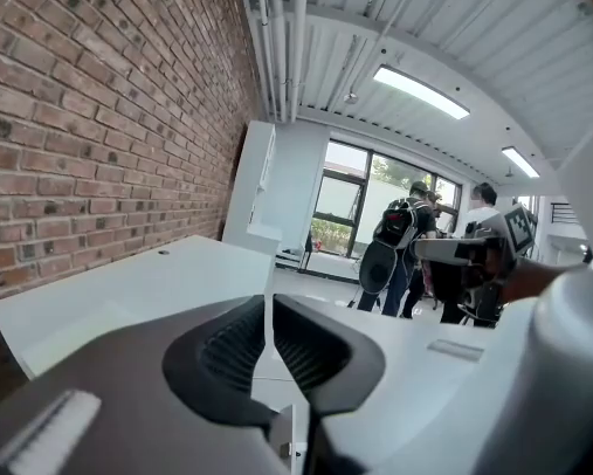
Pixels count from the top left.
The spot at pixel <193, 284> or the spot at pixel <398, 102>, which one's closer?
the spot at pixel <193, 284>

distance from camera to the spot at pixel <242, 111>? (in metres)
1.36 meters

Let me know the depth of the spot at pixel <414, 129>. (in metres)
2.57 meters

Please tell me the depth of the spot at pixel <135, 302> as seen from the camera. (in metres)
0.38 meters

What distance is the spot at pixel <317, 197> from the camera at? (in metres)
3.27 meters

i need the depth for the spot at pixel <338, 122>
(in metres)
2.70 meters

